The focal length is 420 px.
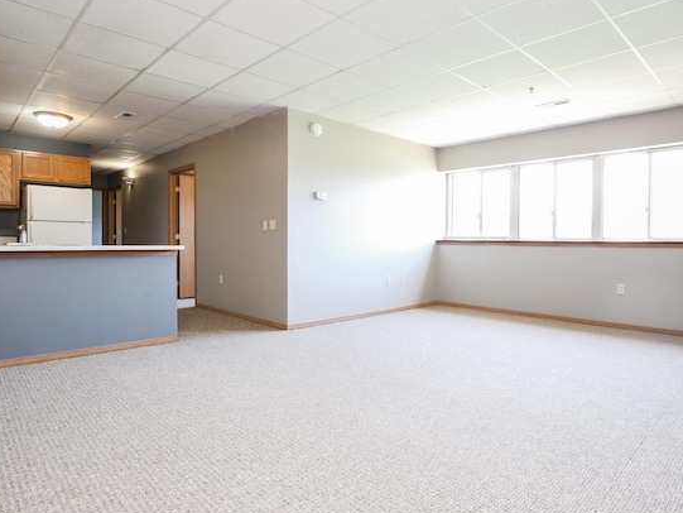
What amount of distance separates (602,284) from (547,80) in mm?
2640

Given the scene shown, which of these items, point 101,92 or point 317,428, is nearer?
point 317,428

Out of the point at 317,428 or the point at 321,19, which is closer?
the point at 317,428

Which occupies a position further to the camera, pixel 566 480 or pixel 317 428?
pixel 317 428

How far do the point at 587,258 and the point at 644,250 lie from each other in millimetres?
593

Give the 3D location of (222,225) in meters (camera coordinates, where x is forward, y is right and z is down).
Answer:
(5.86, -1.63, -0.43)

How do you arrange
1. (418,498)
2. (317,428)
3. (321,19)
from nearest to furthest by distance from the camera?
1. (418,498)
2. (317,428)
3. (321,19)

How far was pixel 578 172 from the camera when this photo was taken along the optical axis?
542cm

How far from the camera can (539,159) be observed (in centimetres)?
562

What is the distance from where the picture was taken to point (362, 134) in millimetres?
5526

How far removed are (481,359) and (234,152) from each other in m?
3.98

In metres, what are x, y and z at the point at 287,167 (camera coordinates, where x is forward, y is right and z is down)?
(4.74, -0.60, -0.99)

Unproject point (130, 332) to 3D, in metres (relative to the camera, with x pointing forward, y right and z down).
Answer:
(4.09, -2.01, 0.73)

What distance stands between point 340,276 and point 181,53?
294 centimetres

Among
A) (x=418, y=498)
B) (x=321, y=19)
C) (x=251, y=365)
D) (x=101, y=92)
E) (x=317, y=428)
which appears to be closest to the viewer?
(x=418, y=498)

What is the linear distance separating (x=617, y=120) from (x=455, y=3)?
3464mm

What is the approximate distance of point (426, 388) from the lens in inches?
115

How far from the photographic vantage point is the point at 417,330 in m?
4.78

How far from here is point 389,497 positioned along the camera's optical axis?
1.68 metres

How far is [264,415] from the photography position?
249cm

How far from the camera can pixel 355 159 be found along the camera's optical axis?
5426 millimetres

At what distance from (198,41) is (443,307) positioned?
15.8 ft

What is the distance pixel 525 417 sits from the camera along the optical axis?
95.4 inches
